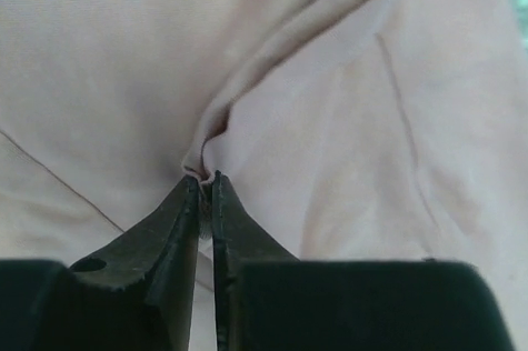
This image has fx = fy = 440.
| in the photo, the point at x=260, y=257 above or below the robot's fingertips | below |
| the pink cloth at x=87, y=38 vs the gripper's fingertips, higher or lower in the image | higher |
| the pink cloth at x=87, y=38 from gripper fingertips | 61 millimetres |
